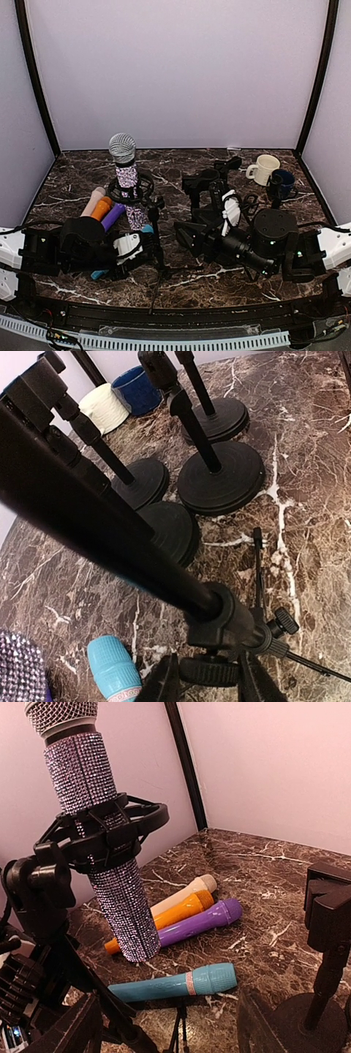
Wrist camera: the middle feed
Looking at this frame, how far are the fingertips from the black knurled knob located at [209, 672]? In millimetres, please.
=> 17 millimetres
